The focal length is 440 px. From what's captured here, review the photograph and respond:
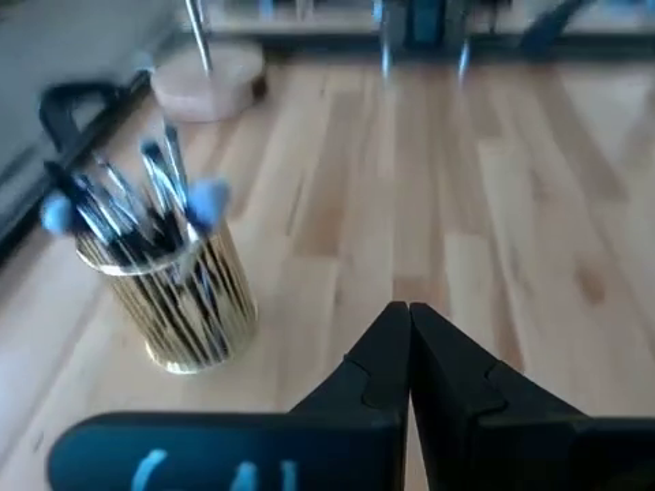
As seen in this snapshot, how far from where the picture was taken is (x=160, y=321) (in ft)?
0.89

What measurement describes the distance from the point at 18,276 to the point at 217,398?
21.5 centimetres

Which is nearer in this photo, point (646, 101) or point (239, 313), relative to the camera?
point (239, 313)

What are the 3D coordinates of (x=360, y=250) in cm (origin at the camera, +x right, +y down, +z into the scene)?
(2.9, 0.4, 36.8)

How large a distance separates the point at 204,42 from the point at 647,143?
0.52 metres

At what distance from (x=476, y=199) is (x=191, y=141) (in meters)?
0.32

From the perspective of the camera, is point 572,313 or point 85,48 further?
point 85,48

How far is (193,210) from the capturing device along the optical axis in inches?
9.66

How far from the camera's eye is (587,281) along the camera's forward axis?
321mm

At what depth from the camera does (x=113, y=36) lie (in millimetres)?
2958

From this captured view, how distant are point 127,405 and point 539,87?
0.56m

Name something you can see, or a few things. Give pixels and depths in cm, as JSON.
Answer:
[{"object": "brushes", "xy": [139, 205], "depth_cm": 26.6}]

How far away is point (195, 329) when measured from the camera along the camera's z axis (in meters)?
0.28

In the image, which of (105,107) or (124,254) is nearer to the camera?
(124,254)

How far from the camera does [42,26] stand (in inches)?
124.20

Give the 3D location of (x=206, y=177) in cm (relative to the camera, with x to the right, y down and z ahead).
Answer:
(-11.9, -6.8, 45.8)

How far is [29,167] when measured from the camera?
78.27 inches

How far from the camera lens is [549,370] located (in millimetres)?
275
